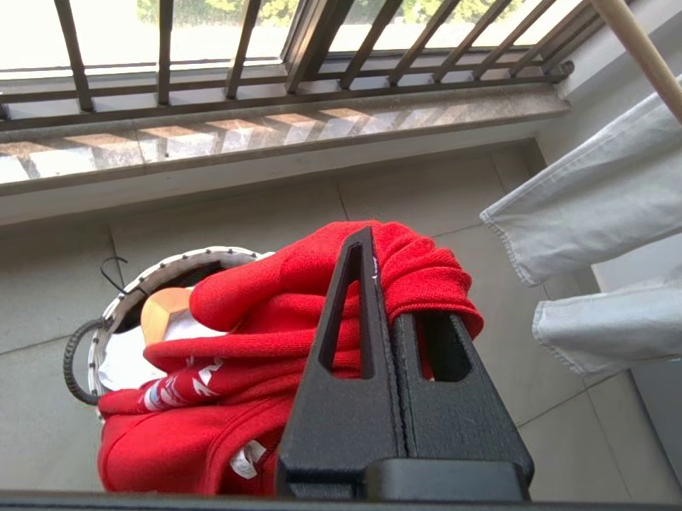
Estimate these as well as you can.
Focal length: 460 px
Between the round laundry basket seen at 118,312 and the spot at 593,411, the one that comes first in depth is the round laundry basket seen at 118,312.
Of the spot at 659,489 and the spot at 100,213, the one farther from the camera is the spot at 659,489.
The distance from the camera to the spot at 258,187 comes out to 1.22 m.
Comparing the spot at 546,90 and the spot at 615,165, the smaller distance from the camera belongs to the spot at 615,165.
The scene depth at the spot at 536,434 is 1.38 m.
Between the round laundry basket seen at 118,312 and the spot at 615,165, the distance is 0.82 m.
Measured in 3D, the distance from the spot at 593,411 to the spot at 100,213 is 1.57 m.
The estimated distance from the spot at 546,90 to the spot at 536,434 is 1.04 m.
